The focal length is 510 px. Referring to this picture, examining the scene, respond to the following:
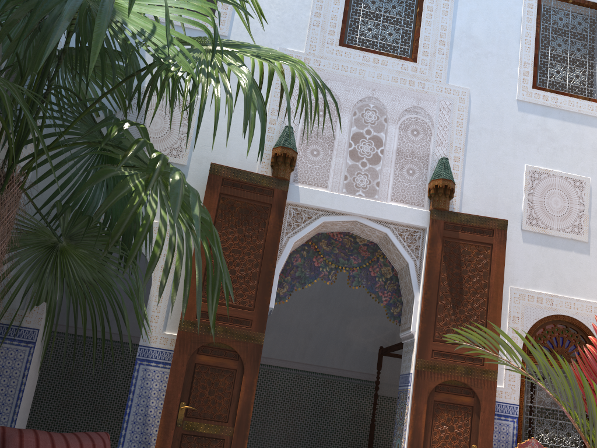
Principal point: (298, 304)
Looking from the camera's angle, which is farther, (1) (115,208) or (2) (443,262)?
(2) (443,262)

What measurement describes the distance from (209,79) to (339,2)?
2.44 m

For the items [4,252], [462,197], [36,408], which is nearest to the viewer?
[4,252]

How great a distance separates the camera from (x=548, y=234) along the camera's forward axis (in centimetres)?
397

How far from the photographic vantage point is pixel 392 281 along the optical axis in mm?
4049

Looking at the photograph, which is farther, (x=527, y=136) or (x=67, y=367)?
(x=67, y=367)

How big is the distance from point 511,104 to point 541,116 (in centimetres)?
28

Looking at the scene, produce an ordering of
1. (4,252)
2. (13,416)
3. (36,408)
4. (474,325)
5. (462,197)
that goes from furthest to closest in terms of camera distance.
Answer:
(36,408) > (462,197) > (474,325) > (13,416) > (4,252)

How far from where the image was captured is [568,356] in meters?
3.83

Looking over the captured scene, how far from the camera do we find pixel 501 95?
164 inches

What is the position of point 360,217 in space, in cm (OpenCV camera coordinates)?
(46, -65, 381)

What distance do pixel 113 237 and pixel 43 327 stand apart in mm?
1002

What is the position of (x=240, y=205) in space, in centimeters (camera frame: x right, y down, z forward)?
(-41, -70, 360)

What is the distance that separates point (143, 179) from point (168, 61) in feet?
1.93

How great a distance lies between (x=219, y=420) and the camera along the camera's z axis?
333 centimetres

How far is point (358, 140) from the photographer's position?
3.91 metres

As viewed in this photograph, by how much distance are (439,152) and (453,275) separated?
3.30 feet

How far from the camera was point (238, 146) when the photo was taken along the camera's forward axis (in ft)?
12.4

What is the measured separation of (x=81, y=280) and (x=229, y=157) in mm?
1366

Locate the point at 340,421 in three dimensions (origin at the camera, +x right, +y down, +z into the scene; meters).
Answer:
(0.52, 1.43, 6.26)

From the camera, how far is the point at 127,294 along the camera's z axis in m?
3.33

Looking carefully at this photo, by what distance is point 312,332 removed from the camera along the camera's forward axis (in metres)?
6.41

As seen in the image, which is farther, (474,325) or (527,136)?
(527,136)
